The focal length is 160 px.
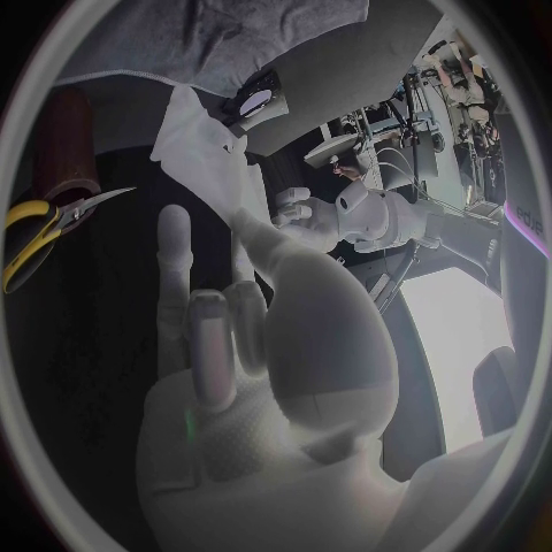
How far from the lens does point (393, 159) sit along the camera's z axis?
87.9 cm

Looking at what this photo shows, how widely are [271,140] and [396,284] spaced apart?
760mm

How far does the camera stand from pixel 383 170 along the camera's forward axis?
0.99 metres

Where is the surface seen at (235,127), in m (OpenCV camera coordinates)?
(-0.096, -0.307, 0.322)

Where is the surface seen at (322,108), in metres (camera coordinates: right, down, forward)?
(0.166, -0.443, 0.381)

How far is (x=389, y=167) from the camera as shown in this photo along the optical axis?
939 millimetres

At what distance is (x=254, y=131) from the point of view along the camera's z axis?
0.42m

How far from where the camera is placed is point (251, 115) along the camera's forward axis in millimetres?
300

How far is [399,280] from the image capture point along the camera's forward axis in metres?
0.60

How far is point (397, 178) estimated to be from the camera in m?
0.92

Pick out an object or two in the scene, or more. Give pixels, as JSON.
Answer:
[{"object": "brown holder", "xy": [63, 148]}, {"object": "yellow-handled scissors", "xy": [48, 225]}, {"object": "mask", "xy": [211, 161]}]

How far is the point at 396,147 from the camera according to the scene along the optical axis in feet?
2.74
